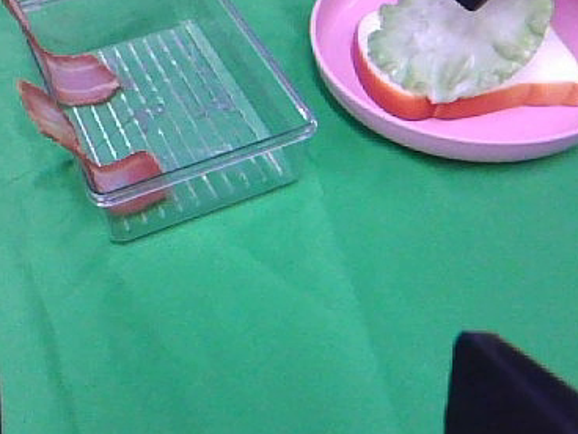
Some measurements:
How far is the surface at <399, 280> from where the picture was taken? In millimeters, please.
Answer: That's 429 mm.
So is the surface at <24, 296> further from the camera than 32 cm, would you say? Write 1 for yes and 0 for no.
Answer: 1
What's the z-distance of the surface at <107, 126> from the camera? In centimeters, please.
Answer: Approximately 49.5 cm.
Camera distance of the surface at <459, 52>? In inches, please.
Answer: 19.7 in or so.
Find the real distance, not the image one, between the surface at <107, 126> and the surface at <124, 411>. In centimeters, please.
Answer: It's about 19.7 cm.
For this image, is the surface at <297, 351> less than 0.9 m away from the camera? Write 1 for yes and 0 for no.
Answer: 1
